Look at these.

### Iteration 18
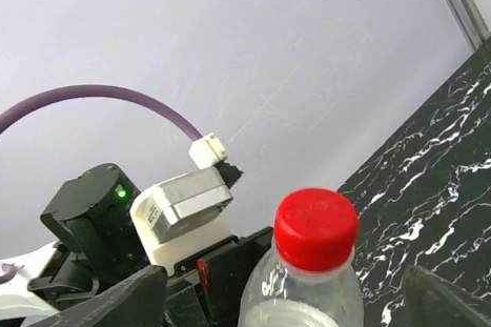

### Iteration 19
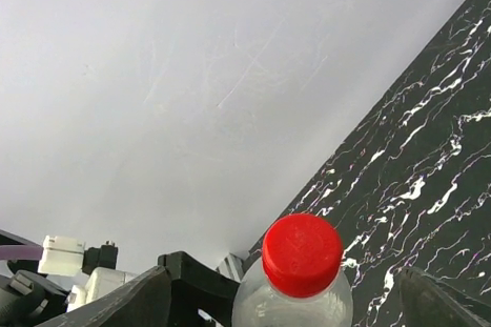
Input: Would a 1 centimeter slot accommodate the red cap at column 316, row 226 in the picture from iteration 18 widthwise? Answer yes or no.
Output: No
